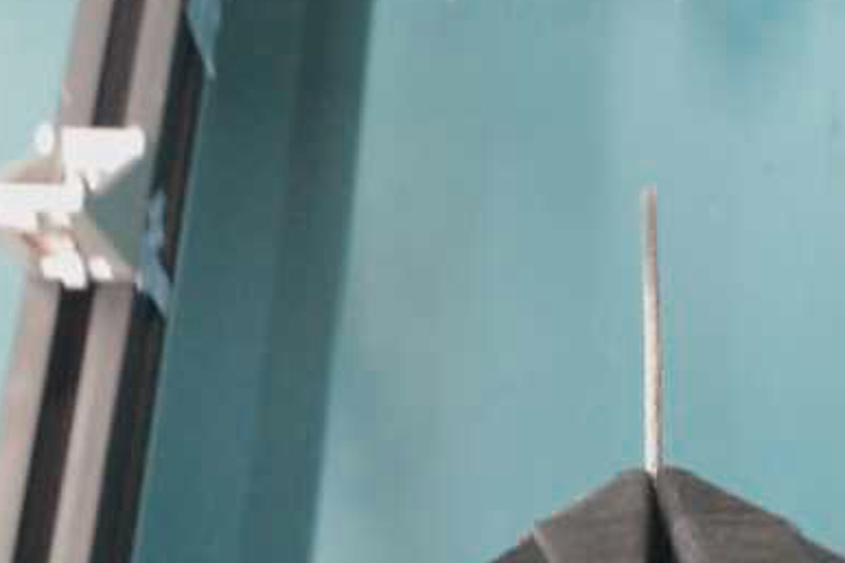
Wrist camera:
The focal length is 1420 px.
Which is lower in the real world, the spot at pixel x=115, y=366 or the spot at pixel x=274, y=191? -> The spot at pixel x=274, y=191
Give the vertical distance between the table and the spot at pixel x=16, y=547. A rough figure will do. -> 4 cm
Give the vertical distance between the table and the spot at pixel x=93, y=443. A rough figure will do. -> 4 cm
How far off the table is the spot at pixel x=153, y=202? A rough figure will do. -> 3 cm
